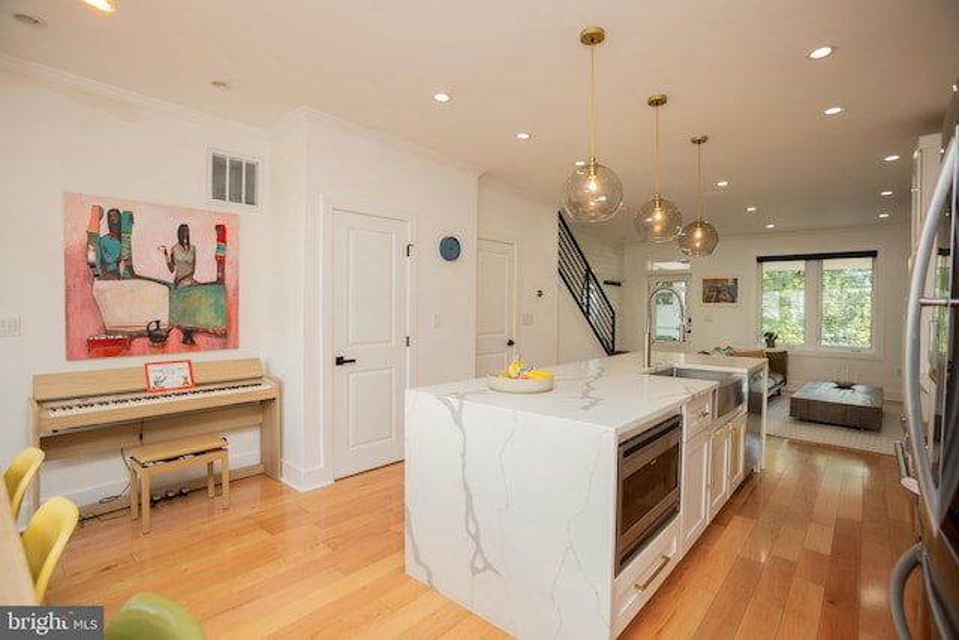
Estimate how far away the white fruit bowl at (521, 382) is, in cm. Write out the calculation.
Endpoints: (488, 384), (554, 383)
Real size: about 31.5 cm
Size in the image = sqrt((554 - 488)^2 + (384 - 383)^2) = 66 px
Focal length: about 470 px
Distance from the camera = focal length * real size / size in the image = 470 * 31.5 / 66 = 224.3 cm
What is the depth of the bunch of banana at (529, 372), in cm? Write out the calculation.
Endpoints: (502, 373), (552, 375)
Real size: about 25.4 cm
Size in the image = sqrt((552 - 502)^2 + (375 - 373)^2) = 50 px
Distance from the camera = focal length * real size / size in the image = 470 * 25.4 / 50 = 238.8 cm
